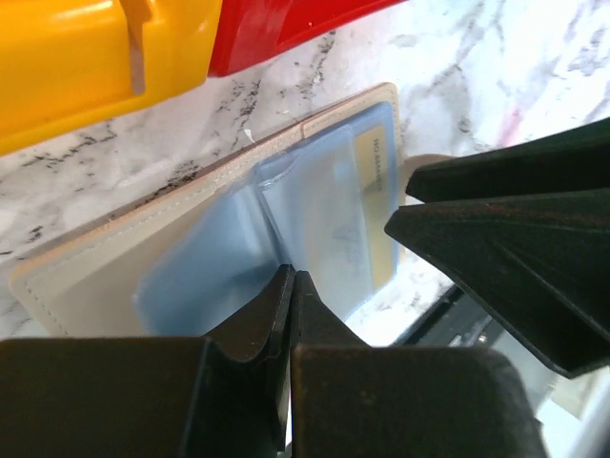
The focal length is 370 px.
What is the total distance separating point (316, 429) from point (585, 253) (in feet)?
0.375

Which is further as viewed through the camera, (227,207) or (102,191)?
(227,207)

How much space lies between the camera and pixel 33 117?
0.064m

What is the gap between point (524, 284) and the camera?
12.7 centimetres

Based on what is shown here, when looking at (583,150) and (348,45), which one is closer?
(583,150)

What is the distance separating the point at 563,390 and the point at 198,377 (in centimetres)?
95.5

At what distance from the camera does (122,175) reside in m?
0.109

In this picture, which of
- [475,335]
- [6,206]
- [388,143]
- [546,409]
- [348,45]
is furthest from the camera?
[546,409]

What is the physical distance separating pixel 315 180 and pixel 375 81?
2.05 inches

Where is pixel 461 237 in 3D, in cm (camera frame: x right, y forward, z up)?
(5.3, 12.9, -0.1)

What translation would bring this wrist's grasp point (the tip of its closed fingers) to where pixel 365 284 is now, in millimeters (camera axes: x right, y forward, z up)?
(38, 54, -9)

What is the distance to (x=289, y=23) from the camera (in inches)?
3.31

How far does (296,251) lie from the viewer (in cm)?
15.9

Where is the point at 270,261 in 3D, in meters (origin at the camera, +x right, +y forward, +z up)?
(-0.015, 0.151, -0.011)

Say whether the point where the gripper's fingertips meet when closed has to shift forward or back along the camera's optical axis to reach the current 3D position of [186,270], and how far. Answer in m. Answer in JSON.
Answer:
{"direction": "back", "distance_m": 0.021}

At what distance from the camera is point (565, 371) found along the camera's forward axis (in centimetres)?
12.4

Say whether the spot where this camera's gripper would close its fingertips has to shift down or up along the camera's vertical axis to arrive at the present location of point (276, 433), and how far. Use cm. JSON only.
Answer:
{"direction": "down", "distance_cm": 2.6}

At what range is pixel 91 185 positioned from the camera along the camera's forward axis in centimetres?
10.5

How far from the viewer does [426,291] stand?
26.3 cm

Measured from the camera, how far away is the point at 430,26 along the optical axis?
6.81 inches

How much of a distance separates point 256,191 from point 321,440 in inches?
4.53

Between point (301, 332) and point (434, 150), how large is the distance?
16.0 centimetres

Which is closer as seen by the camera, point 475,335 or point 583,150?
point 583,150

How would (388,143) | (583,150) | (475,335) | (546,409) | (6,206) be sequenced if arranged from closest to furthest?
(6,206), (583,150), (388,143), (475,335), (546,409)

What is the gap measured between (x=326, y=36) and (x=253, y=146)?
0.164 feet

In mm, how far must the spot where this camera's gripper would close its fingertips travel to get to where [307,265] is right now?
18

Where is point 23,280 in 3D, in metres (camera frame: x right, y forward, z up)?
(-0.077, 0.099, -0.012)
